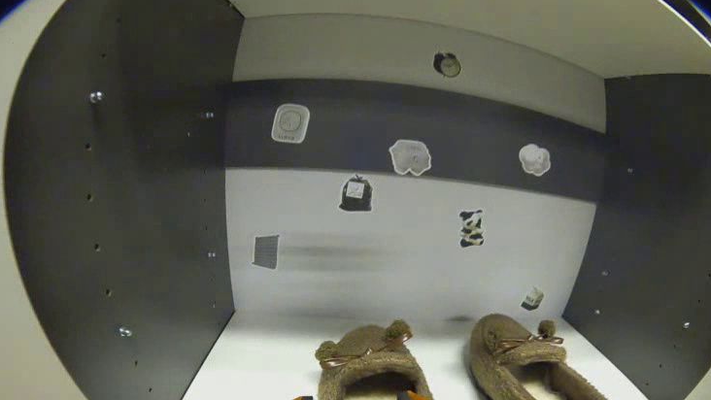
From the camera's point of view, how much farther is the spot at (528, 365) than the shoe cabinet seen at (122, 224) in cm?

3.7 cm

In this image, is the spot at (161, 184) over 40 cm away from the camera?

Nope

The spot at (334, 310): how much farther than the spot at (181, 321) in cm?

15.6 cm

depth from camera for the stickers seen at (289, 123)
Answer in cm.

34.1 cm

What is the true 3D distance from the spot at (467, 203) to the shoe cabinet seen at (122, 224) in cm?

34.9 cm

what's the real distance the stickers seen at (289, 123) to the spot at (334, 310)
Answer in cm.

26.9 cm

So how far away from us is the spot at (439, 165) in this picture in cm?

35.4 cm

